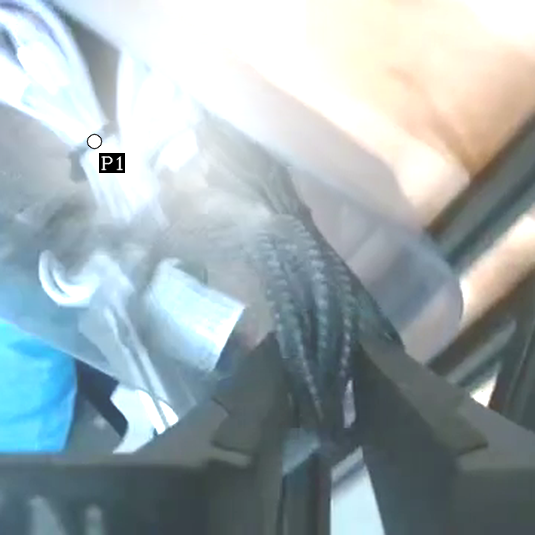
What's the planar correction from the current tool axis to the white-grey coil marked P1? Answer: 7.6 cm left; 3.7 cm up
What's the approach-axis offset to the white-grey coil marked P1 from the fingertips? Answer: 7.7 cm
